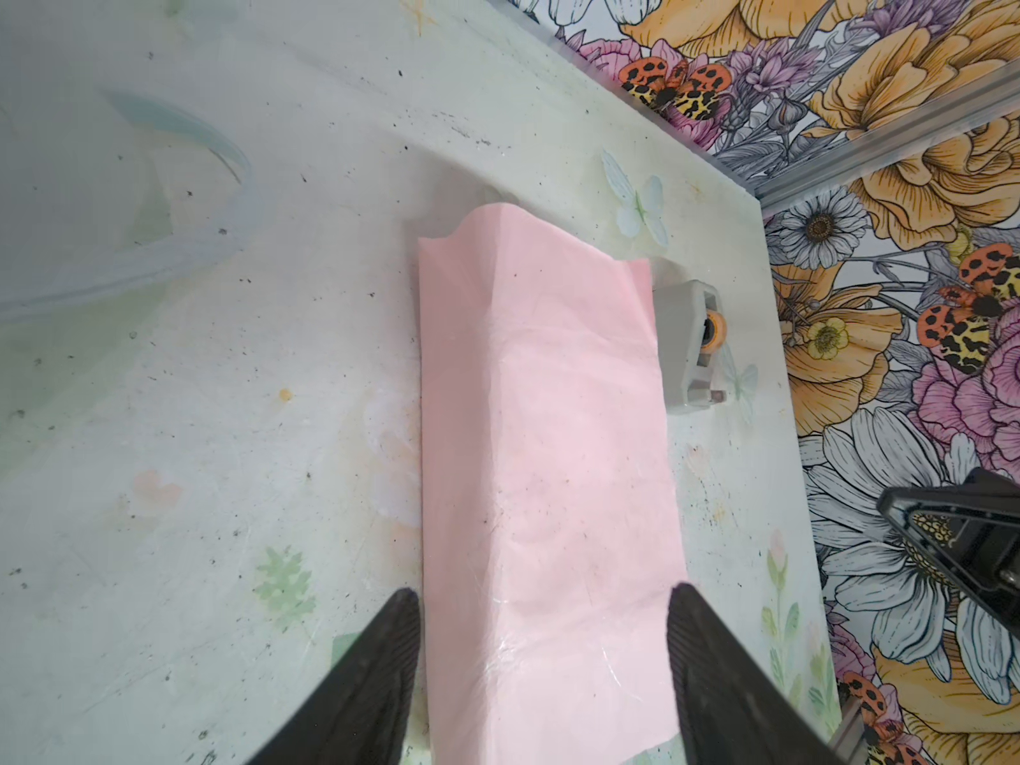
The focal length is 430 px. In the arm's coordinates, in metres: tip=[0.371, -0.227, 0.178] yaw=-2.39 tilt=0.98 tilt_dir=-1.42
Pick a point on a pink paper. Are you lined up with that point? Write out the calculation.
Pink paper: pixel (551, 527)
Going straight down, the gripper lands at: (328, 556)
Error right in the image ≈ 0.078 m
Error up in the image ≈ 0.012 m
Image right, in the arm's axes = (cos(yaw), sin(yaw)) = (cos(-2.39), sin(-2.39)) = (-0.731, -0.683)
Image up, in the arm's axes = (-sin(yaw), cos(yaw)) = (0.683, -0.731)
Move = error right × image right + error up × image up = 0.078 × (-0.731, -0.683) + 0.012 × (0.683, -0.731) = (-0.049, -0.062) m
Goal = tip + move = (0.371, -0.227) + (-0.049, -0.062) = (0.322, -0.289) m
Length of the move = √((-0.049)² + (-0.062)²) = 0.079 m
Lined up (within 0.02 m)? 0.079 ≥ 0.02, so no
